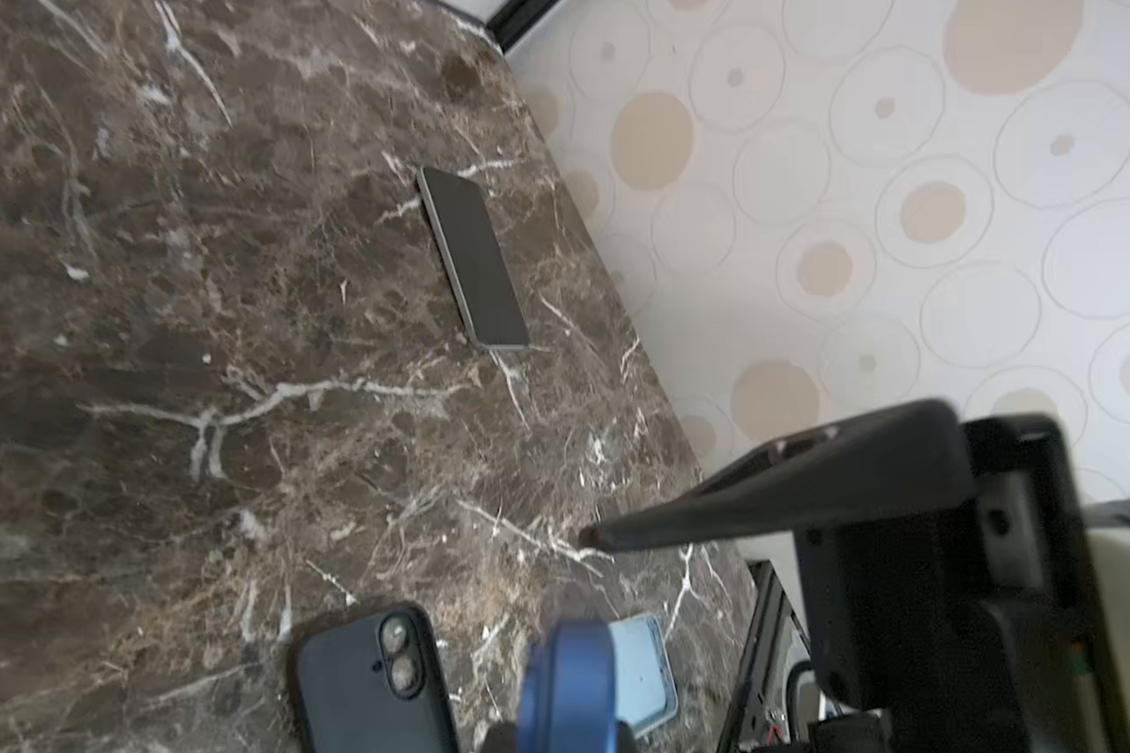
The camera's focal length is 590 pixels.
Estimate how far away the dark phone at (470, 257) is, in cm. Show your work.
Physical size ≈ 14.8 cm
Edges: (443, 171), (500, 352)
Apparent size = √((500 - 443)² + (352 - 171)²) = 190 px
Distance from the camera = focal length × physical size / apparent size = 590 × 14.8 / 190 = 46.0 cm
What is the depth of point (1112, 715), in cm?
11.7
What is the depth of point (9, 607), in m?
0.196
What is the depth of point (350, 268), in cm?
37.5
